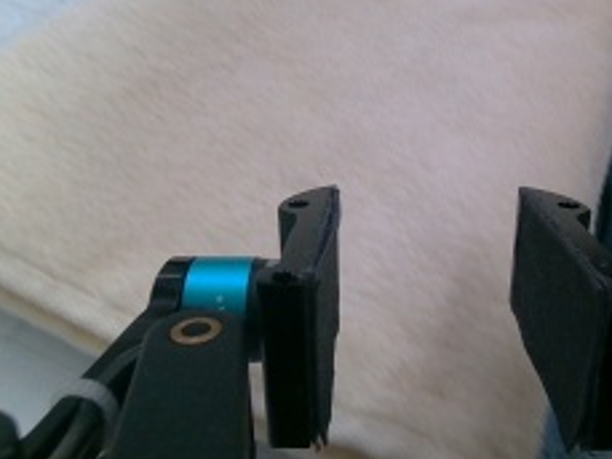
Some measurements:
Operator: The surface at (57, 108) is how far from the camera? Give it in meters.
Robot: About 0.188 meters
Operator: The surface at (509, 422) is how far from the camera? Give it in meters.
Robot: About 0.117 meters
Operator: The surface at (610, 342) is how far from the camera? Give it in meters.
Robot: About 0.070 meters
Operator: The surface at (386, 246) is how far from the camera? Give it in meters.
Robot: About 0.164 meters
